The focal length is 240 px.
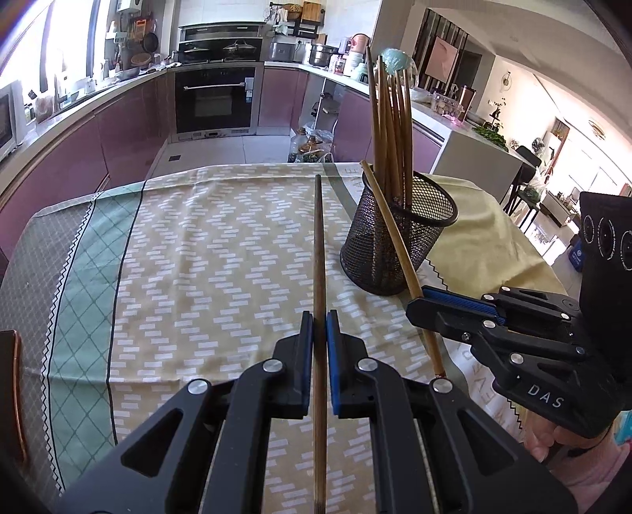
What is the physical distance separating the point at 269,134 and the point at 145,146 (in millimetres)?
1290

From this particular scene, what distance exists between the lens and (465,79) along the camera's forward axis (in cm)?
272.8

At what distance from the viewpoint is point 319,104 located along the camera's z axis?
5.171 feet

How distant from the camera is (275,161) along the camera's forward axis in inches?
73.79

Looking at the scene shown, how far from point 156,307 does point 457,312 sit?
22.4cm

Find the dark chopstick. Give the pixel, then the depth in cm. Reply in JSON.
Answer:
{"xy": [318, 253], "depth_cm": 15.5}

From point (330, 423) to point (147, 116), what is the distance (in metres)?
2.046

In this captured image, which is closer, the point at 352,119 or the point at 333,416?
the point at 333,416

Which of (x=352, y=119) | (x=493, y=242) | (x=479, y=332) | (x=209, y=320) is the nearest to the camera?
(x=479, y=332)

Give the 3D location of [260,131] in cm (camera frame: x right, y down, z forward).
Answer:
(-57.8, -125.9, 219.8)

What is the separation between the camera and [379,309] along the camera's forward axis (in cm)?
21.9

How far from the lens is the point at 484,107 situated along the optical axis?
3.071 meters

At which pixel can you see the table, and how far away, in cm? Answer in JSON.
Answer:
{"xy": [221, 253], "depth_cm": 22.9}

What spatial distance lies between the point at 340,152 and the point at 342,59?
0.897 m

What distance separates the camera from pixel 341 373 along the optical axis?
3.06 inches

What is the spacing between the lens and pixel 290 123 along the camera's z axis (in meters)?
2.236

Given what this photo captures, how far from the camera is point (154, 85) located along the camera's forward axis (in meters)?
1.258

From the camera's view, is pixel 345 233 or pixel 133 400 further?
pixel 345 233

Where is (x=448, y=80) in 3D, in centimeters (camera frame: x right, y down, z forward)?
(202.6, -271.3, 262.7)
